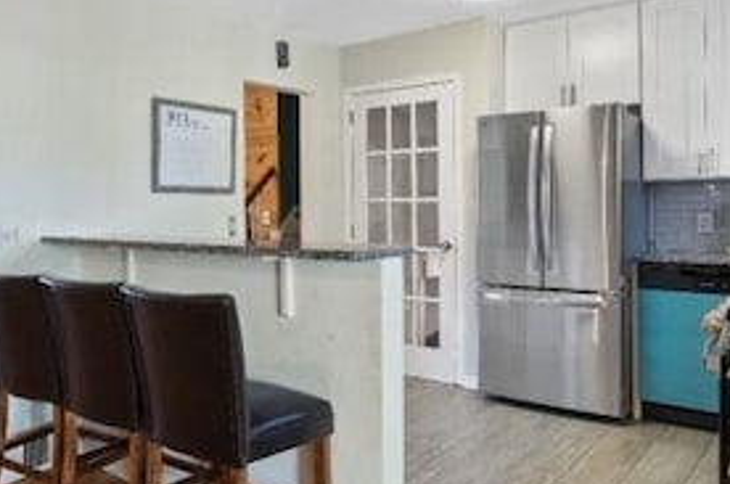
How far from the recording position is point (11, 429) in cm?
286

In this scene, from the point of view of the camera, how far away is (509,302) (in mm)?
4369

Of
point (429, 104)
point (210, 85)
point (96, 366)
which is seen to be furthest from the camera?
point (429, 104)

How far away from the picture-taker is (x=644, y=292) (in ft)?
13.8

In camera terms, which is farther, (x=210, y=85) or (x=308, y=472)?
(x=210, y=85)

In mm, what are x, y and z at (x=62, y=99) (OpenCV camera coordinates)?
(-1405, -667, 3032)

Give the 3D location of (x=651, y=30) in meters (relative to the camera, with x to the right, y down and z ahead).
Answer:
(1.50, -1.18, 4.37)

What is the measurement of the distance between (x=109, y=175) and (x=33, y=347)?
1153mm

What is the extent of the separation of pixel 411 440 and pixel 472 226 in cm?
156

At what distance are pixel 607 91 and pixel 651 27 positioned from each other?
0.39 metres

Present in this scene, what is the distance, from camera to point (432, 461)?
339cm

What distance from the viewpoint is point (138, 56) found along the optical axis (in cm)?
348

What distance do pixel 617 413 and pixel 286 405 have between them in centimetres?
246

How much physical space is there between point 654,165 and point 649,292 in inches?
28.8

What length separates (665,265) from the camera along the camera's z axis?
413 centimetres

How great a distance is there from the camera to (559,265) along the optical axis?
4.21 m

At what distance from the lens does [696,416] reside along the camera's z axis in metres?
4.10

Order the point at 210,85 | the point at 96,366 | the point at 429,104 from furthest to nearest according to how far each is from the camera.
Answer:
the point at 429,104, the point at 210,85, the point at 96,366

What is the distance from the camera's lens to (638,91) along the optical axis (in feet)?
14.5

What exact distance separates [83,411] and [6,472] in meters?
0.94

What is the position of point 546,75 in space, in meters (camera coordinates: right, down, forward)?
(1.03, -1.02, 4.65)

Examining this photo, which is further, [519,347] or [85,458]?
[519,347]

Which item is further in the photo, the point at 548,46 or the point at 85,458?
the point at 548,46
